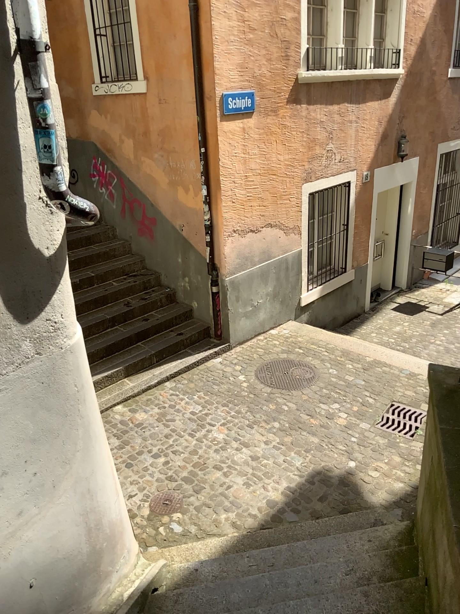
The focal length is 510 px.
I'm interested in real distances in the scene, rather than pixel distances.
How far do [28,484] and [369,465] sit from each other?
10.4 ft

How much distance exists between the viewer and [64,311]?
2.01 m

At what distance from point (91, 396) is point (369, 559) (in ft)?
6.17

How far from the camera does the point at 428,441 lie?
2785 millimetres

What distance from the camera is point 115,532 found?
2.60 m

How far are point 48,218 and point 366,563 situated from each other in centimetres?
248

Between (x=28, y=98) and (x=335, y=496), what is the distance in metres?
3.45

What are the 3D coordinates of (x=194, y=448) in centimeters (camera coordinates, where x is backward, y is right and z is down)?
(-466, -34, 131)

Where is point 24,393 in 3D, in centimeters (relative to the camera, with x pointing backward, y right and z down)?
(-187, -76, 32)

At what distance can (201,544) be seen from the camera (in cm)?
343

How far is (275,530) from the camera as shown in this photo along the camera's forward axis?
138 inches

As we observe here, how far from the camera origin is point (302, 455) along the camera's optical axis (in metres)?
4.53

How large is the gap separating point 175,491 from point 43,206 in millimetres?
2940

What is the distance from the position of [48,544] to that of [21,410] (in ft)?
2.08

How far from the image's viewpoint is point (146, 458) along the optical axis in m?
4.50

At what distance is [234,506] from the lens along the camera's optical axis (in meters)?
3.88

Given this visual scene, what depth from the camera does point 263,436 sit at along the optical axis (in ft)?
16.0

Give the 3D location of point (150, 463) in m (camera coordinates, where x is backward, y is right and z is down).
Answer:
(-4.43, -0.70, 1.37)
